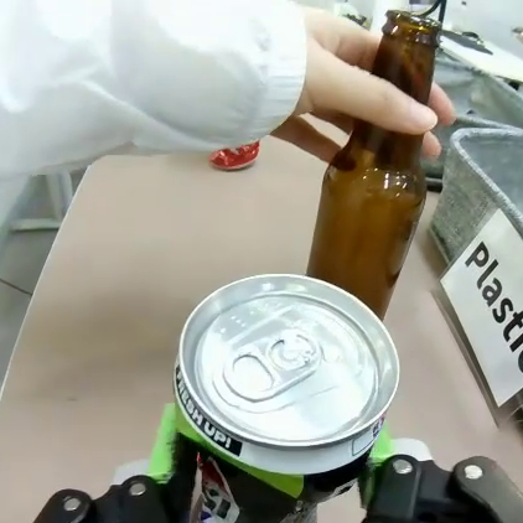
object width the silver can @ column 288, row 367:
2.0 inches
